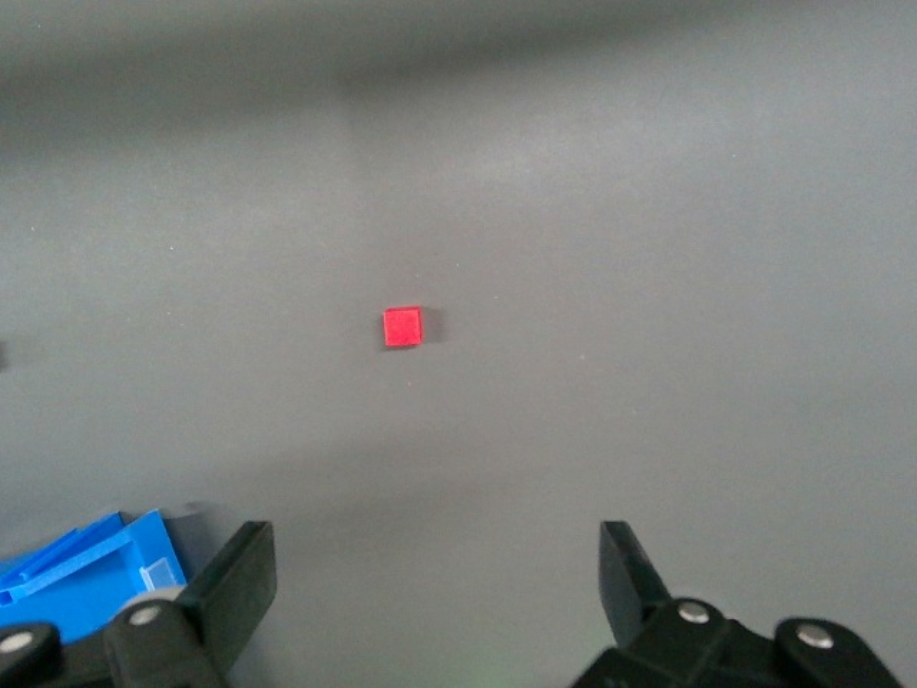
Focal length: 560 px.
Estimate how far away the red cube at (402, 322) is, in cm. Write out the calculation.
Real size ≈ 4.0 cm
Endpoints: (402, 307), (402, 346)
Size in the image = 346 - 307 = 39 px
Depth = focal length · real size / size in the image = 560 · 4.0 / 39 = 57.4 cm
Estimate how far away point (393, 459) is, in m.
0.623
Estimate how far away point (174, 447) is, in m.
0.620
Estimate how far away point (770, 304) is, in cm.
59.6
